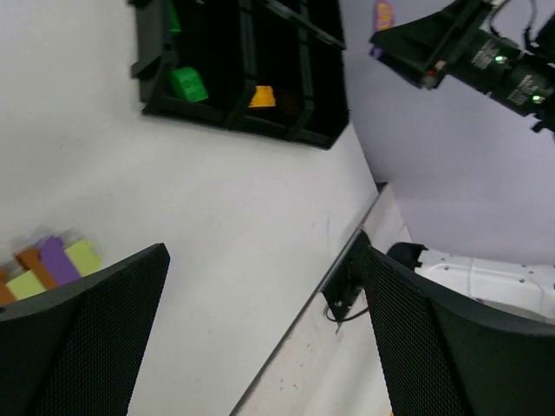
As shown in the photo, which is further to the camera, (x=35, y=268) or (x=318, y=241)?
(x=318, y=241)

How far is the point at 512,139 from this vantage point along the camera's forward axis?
2.173ft

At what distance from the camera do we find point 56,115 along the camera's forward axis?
0.34 m

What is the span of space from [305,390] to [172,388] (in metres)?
0.26

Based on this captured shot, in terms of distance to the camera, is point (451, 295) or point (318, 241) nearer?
point (451, 295)

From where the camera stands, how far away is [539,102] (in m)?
0.36

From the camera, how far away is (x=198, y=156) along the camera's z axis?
1.497 ft

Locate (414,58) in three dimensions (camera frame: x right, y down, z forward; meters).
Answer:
(0.158, -0.173, 0.384)

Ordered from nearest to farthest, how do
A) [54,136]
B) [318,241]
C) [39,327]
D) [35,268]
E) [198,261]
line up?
[39,327] → [35,268] → [54,136] → [198,261] → [318,241]

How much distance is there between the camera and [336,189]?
70.0 centimetres

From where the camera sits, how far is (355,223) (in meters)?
0.74

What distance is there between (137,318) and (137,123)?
333mm

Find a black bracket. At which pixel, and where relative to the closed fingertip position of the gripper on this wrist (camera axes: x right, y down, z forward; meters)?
(346, 282), offset (0.144, 0.125, 0.522)

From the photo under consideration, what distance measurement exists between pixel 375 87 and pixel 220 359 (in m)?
0.62

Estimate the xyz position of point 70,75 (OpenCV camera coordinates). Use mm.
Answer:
(-213, -139, 348)

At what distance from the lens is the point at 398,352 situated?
0.10m

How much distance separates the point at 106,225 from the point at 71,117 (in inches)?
4.58

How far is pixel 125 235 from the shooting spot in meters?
0.37
